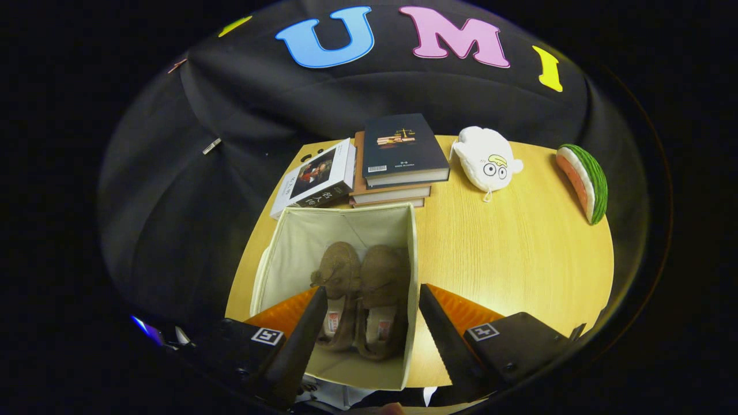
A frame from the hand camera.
Tell which is farther away: the surface at (347,150) or the surface at (337,125). Return JSON.
=> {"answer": "surface at (337,125)"}
How far is the surface at (453,213) from the surface at (347,150) (cm)? Return JSON.
=> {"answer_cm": 29.1}
Camera distance of the surface at (453,213) (cm)? Return JSON.
=> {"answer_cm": 39.4}
Tell me the distance from the viewpoint to the surface at (461,152). Answer in cm. Return JSON.
=> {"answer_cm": 37.5}
So how far away from us is the surface at (308,303) in this picture (cm)? Return JSON.
=> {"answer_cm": 11.4}
Estimate depth: the surface at (355,191). Answer in cm. Return JSON.
=> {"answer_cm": 38.1}
How far is the surface at (408,180) from me, looking through this camera (cm)? Return JSON.
=> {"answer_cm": 35.3}
The surface at (461,152) is how far from the surface at (337,125) (cm)? Return JSON.
=> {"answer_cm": 49.9}
